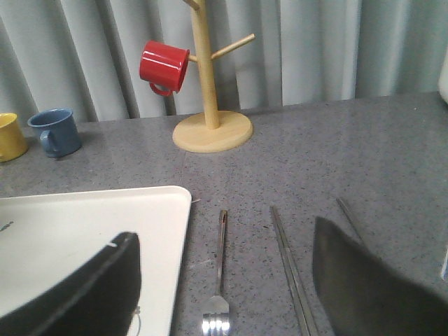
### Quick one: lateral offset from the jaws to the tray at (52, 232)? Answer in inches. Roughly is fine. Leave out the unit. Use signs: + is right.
-9

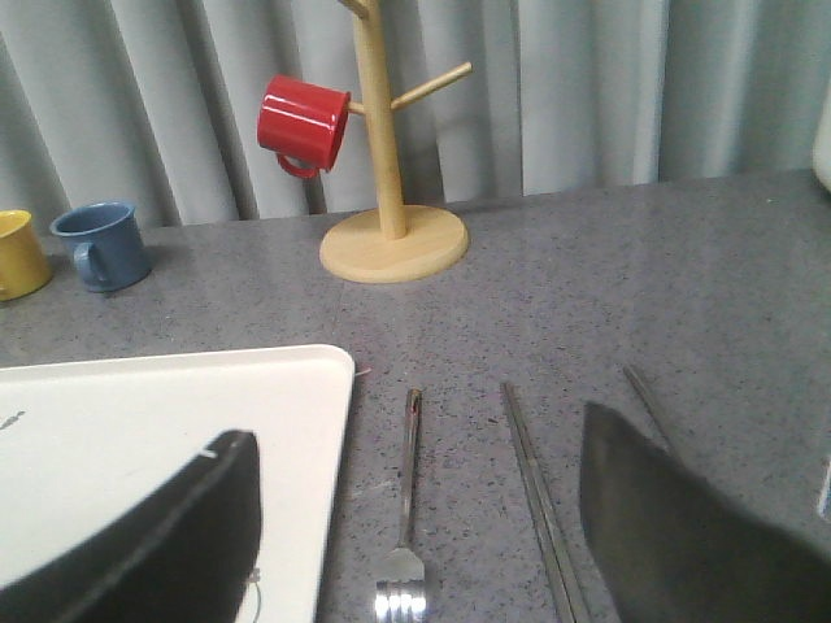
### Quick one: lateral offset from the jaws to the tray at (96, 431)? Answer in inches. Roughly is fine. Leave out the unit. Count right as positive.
-9

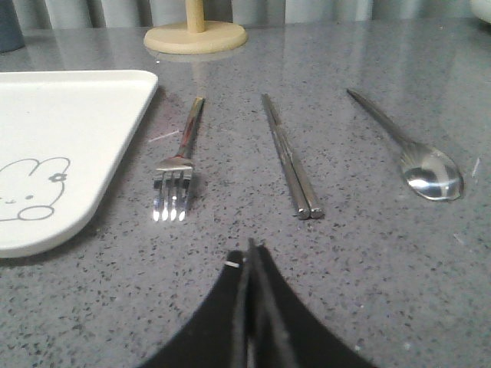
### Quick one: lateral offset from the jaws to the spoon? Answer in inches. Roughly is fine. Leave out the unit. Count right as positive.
+5

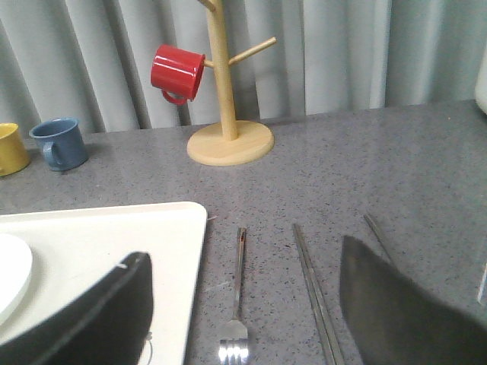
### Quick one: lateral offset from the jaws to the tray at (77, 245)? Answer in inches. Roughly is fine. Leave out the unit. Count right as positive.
-8

